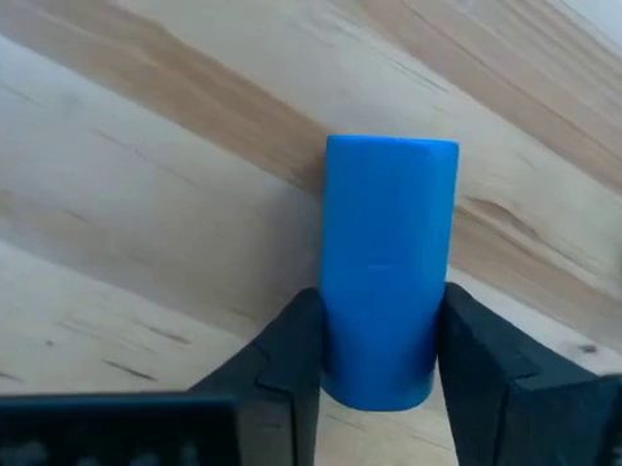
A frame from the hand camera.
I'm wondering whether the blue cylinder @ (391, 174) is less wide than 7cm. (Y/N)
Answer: Y
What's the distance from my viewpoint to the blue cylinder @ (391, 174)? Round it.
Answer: 9cm
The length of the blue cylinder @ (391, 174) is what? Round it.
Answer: 6cm
